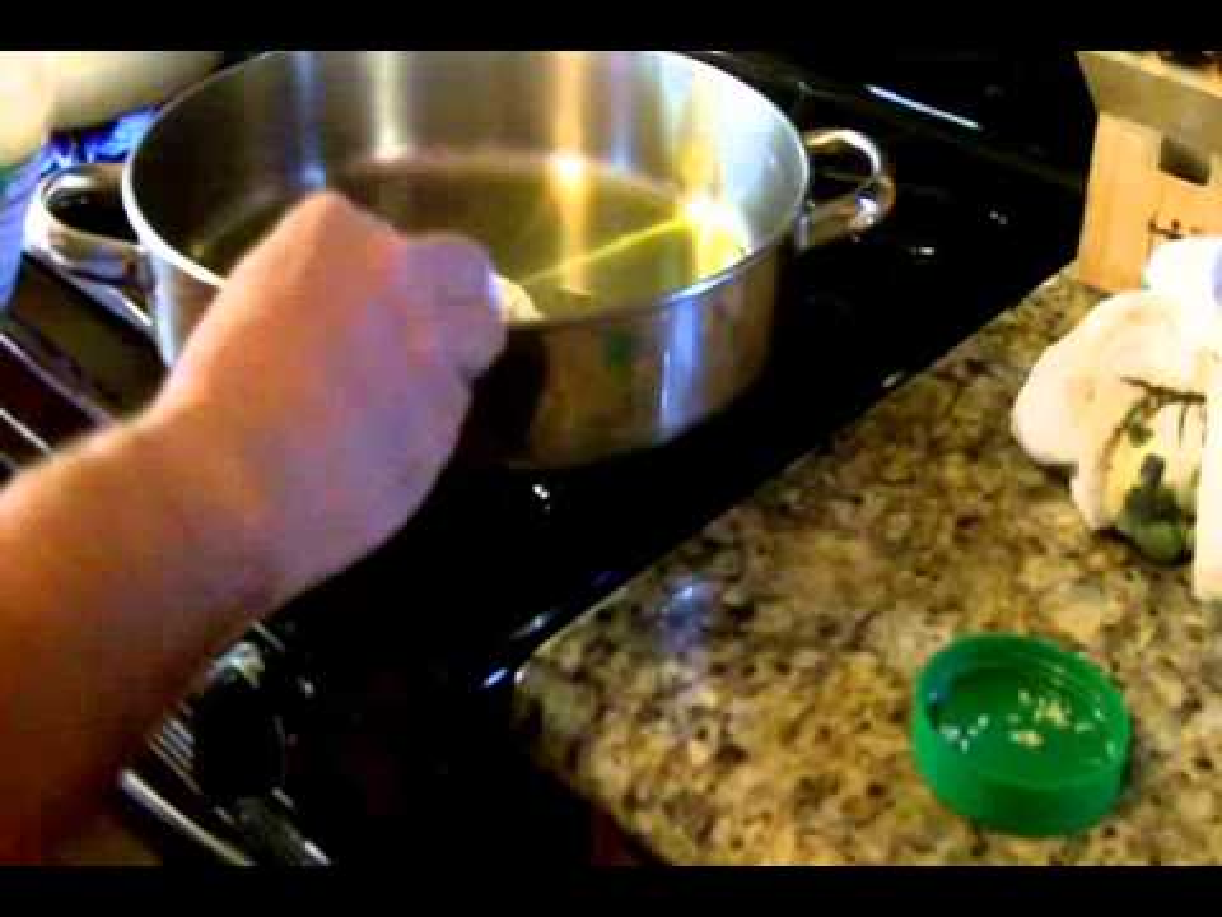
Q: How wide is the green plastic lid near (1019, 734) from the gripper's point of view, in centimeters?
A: 6.7 cm
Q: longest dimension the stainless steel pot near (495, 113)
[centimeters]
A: 35.1 cm
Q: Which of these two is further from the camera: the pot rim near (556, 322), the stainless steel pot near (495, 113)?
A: The stainless steel pot
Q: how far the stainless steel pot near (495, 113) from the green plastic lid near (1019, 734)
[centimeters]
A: 44.7 cm
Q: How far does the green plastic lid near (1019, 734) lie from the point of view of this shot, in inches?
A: 40.1 in
